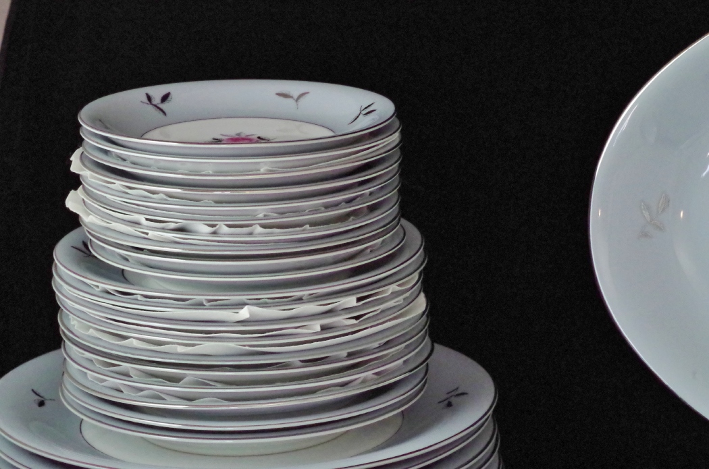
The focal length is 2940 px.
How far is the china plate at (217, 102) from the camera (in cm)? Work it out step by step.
Opposite edges: (77, 117), (393, 117)
Physical size: about 16.3 cm
Size in pixels = 393 - 77 = 316 px
Depth = focal length * physical size / size in pixels = 2940 * 16.3 / 316 = 151.7 cm
